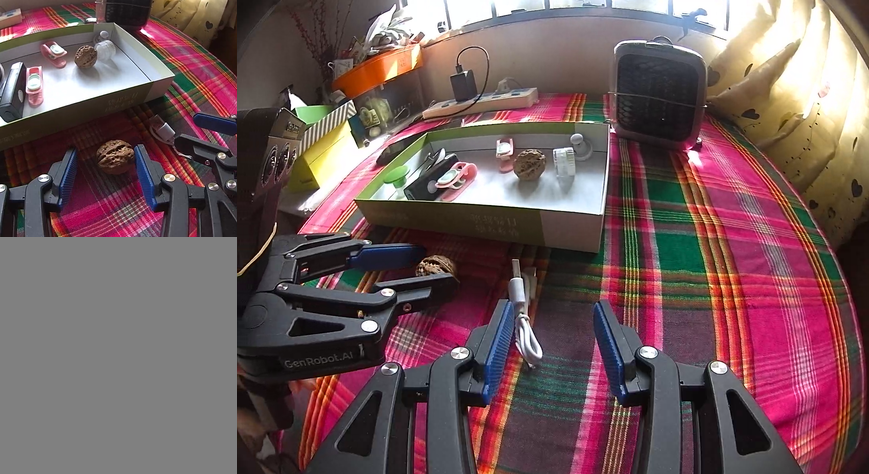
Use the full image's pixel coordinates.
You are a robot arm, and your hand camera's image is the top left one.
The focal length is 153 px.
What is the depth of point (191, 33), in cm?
67.5
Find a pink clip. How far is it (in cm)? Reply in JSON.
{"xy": [34, 86], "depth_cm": 13.5}
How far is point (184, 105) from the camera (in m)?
0.183
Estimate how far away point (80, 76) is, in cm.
18.4
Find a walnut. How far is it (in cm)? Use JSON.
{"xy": [85, 57], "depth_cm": 17.6}
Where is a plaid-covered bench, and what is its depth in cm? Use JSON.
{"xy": [192, 61], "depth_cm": 27.3}
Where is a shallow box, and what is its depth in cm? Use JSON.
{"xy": [125, 100], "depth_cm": 14.5}
